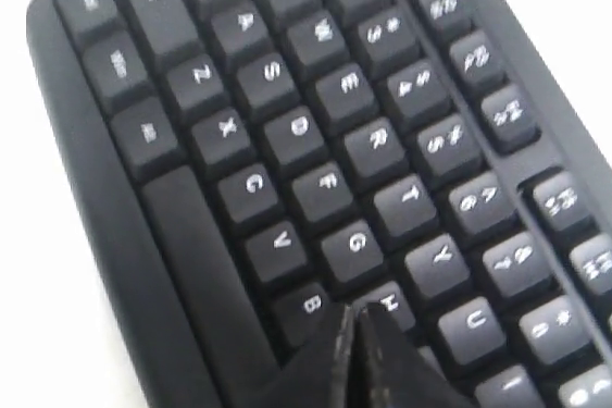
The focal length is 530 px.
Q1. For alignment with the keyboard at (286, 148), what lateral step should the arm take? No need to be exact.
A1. 2 cm left

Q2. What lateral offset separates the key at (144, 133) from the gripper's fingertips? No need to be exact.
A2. 6 cm left

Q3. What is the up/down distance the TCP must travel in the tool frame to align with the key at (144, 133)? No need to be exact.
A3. 4 cm up

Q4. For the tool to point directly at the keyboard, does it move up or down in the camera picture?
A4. Up

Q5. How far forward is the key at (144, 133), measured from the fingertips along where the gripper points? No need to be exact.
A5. Approximately 6 cm

